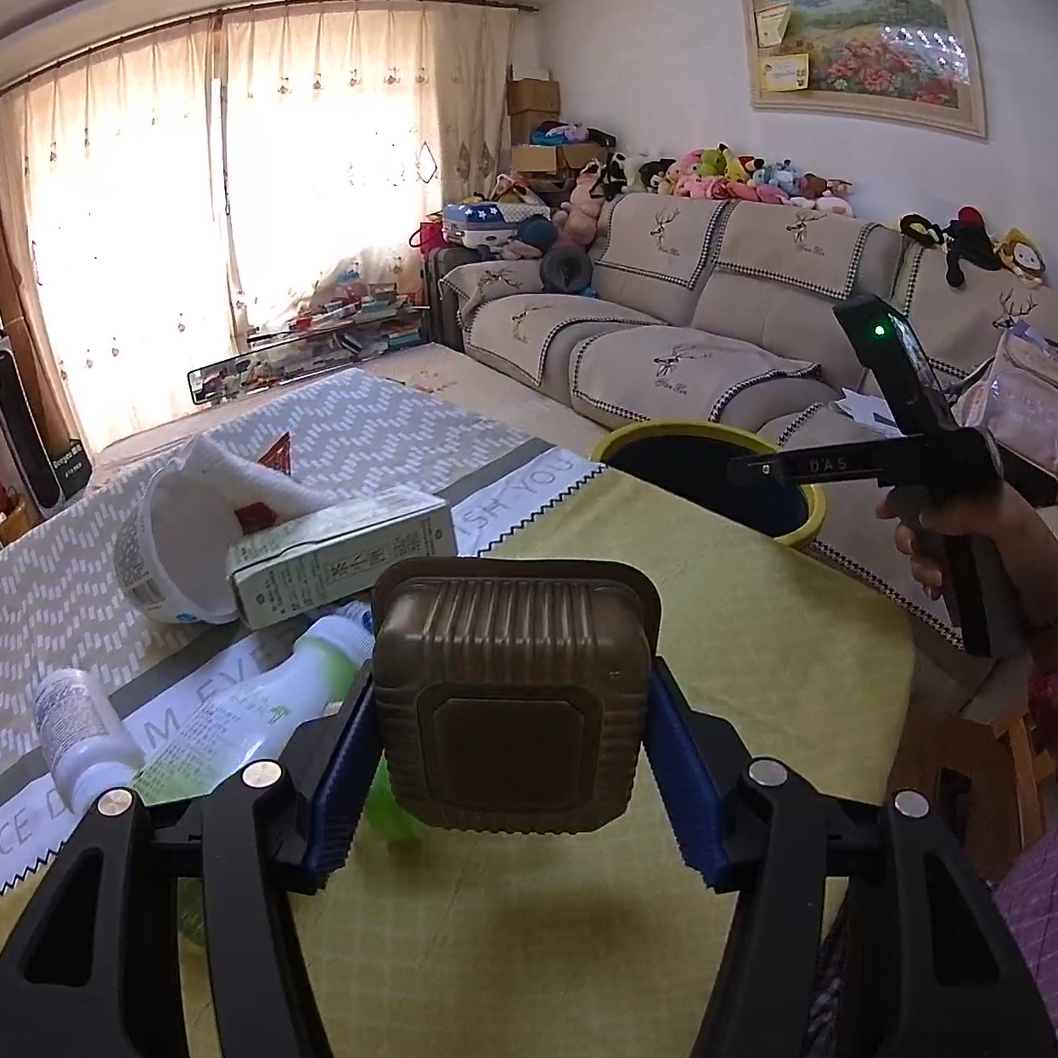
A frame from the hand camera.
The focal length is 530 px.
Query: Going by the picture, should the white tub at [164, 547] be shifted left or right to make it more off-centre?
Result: Left.
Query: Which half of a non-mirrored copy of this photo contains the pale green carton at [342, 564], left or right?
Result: Left.
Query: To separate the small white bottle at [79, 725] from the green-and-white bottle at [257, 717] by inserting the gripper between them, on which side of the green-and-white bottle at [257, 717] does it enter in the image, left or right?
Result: Left.
